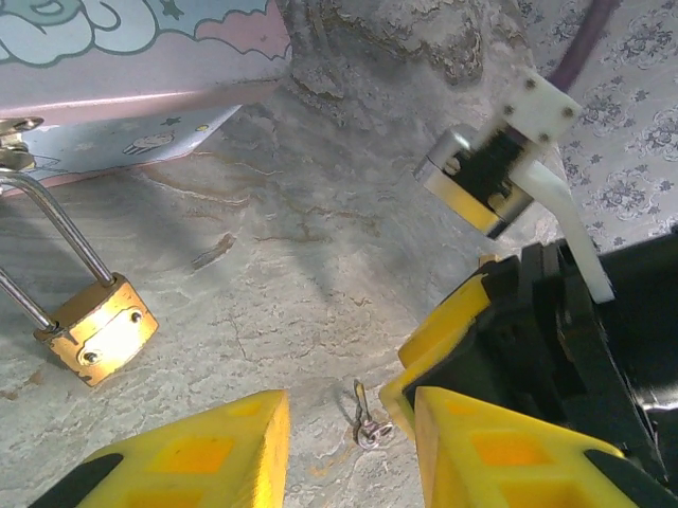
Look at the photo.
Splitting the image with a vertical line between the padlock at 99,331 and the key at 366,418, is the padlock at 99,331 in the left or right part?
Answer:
Left.
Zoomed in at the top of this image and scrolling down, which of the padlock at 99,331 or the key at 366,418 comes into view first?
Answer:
The padlock.
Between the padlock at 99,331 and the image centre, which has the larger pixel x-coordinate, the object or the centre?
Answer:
The centre.
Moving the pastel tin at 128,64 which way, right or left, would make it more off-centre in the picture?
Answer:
Left.
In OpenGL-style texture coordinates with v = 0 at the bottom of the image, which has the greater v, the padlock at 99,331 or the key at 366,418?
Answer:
The padlock.
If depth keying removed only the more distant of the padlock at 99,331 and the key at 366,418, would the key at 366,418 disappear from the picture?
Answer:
Yes.
